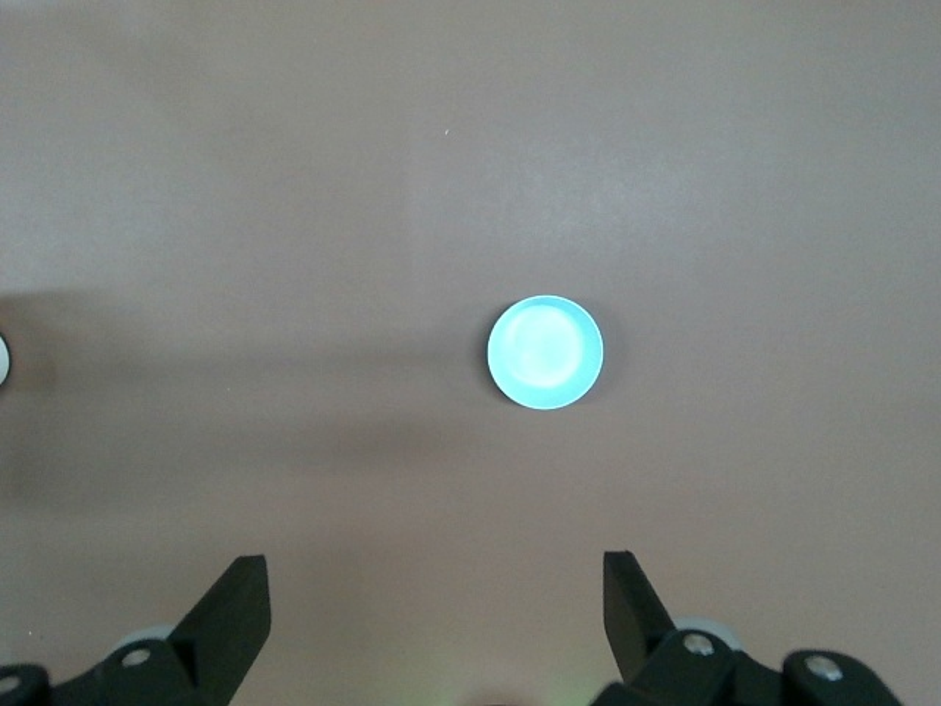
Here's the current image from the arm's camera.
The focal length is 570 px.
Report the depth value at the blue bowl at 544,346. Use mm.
About 626 mm
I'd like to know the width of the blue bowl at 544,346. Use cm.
About 12.1 cm
